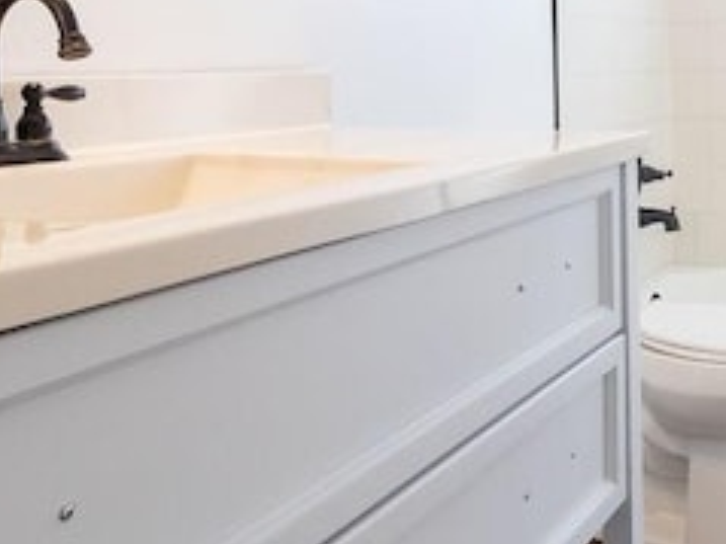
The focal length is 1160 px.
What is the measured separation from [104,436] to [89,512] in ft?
0.13

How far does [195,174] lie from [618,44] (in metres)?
1.99

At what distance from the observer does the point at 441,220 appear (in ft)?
3.33

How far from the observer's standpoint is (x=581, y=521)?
136cm

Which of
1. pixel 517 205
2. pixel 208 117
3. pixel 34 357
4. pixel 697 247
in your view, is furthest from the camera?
pixel 697 247

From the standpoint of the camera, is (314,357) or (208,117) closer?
(314,357)

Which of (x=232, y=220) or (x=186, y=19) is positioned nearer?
(x=232, y=220)

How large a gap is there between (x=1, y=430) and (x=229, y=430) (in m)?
0.19

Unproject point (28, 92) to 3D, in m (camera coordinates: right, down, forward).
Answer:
(-0.34, -0.19, 1.22)

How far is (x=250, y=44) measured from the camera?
5.41 ft

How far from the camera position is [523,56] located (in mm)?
2468

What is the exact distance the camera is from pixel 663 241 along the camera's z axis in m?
3.43

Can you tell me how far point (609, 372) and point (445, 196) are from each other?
1.80 ft

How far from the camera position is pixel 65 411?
647 millimetres

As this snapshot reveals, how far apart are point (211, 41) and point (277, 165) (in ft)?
1.35

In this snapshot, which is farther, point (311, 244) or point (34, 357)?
point (311, 244)

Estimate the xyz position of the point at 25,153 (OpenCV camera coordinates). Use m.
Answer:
(-0.33, -0.12, 1.21)

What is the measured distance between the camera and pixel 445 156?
1.16 m

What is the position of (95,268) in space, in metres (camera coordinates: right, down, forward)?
(-0.14, 0.00, 0.63)

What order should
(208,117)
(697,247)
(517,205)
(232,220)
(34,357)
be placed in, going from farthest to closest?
(697,247), (208,117), (517,205), (232,220), (34,357)

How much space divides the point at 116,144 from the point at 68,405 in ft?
2.57

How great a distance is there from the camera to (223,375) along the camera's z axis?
0.77 m

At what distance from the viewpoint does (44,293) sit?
0.60m
